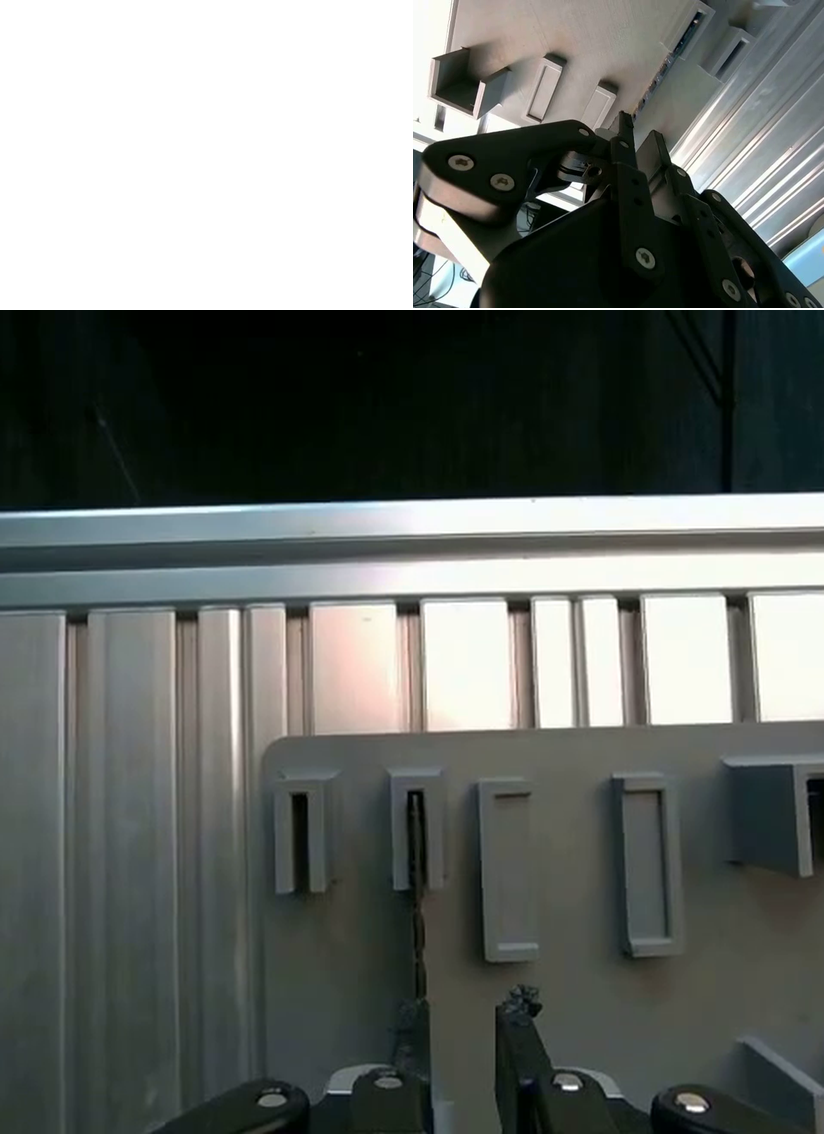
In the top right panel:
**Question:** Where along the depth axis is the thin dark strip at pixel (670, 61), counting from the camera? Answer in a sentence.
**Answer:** The thin dark strip at pixel (670, 61) has a depth from the camera of 19.2 centimeters.

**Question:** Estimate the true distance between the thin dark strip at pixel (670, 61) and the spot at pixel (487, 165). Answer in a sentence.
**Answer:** Taking depth into account, the thin dark strip at pixel (670, 61) and the spot at pixel (487, 165) are 15.8 centimeters apart.

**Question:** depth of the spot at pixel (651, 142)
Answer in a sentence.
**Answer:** The distance from the camera to the spot at pixel (651, 142) is 15.5 centimeters.

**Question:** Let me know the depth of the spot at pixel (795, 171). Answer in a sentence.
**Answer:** The camera's distance to the spot at pixel (795, 171) comes out to 25.9 centimeters.

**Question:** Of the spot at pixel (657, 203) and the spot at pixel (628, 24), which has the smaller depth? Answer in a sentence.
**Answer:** Comparing how far the spot at pixel (657, 203) and the spot at pixel (628, 24) are from the camera, the nearer is the spot at pixel (657, 203).

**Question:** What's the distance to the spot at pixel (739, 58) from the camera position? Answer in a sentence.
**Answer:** The depth of the spot at pixel (739, 58) is 17.8 centimeters.

